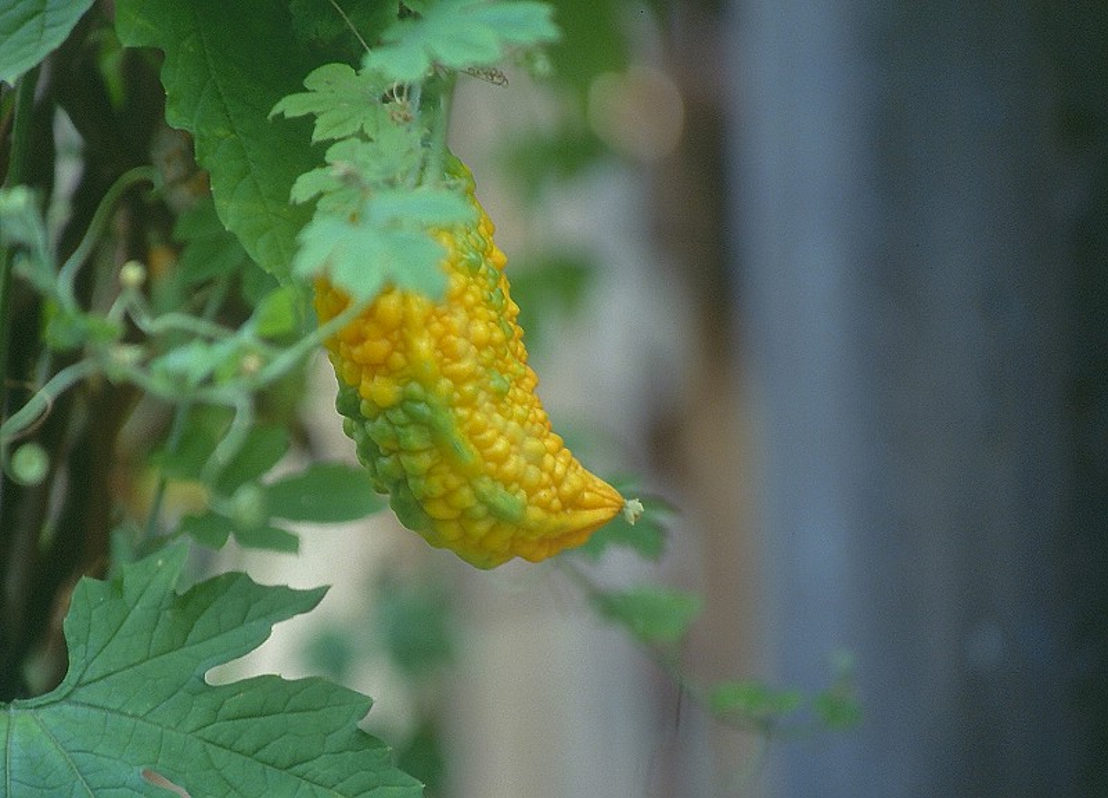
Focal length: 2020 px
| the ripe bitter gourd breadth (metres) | 0.05 |
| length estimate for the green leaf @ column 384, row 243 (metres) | 0.04 |
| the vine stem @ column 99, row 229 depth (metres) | 0.72 |
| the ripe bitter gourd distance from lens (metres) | 0.54 |
